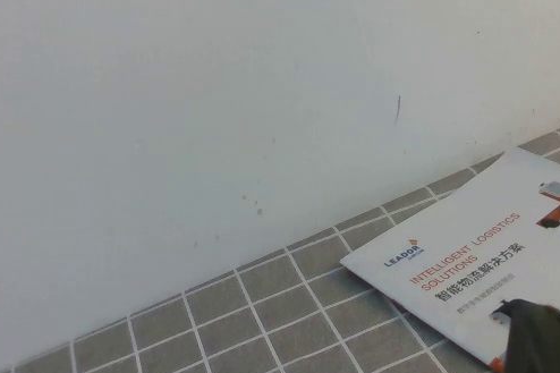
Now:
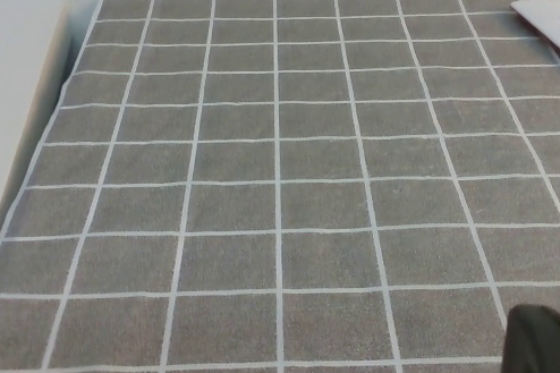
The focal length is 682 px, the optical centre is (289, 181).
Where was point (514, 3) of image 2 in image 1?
[342, 260]
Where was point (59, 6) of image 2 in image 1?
out of view
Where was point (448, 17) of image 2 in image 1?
[291, 292]
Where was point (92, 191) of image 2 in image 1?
out of view
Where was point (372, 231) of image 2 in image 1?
out of view
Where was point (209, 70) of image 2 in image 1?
out of view
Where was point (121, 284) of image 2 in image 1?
out of view
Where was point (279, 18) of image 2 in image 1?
[140, 350]
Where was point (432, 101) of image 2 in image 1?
out of view
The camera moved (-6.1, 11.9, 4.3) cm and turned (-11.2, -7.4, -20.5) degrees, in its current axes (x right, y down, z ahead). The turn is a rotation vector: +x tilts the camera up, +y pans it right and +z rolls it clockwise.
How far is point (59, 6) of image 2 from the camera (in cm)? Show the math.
Same point in image 1: out of view, so can't triangulate
Estimated depth: about 56.0 cm
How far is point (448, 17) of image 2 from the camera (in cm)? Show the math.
Same point in image 1: (291, 292)
Lens distortion: small
Corrected for the turn = (291, 292) rotated by (11.2, 7.4, 20.5) degrees = (362, 170)
Shift in y = 170 - 17 = 153 px
Pixels from centre = 170 - 181 = -11 px
Depth = (focal length * move down - pixels from centre * move ahead) / shift = (682 * 11.9 - (-11) * 4.3) / 153 = (8115.8 - (-47.3)) / 153 = 8163.1 / 153 = 53.4 cm
